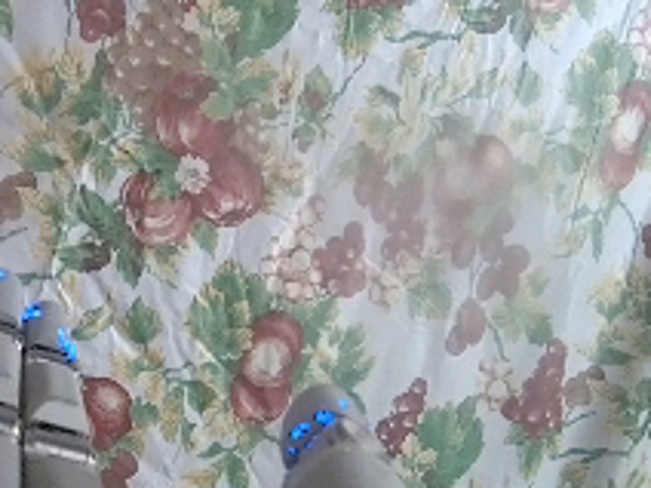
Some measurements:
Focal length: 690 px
what depth is pixel column 548, row 461 at
Tell me briefly.
Answer:
Roughly 79.1 centimetres from the viewpoint.
What is the direct line distance between pixel column 532, row 336 and pixel column 176, row 320? Answer in a sentence.
Answer:
It's about 36.5 centimetres.
I want to know how far pixel column 409, row 256 is from pixel column 471, row 244. Tell me briefly.
Answer:
Straight line: 6.5 centimetres.
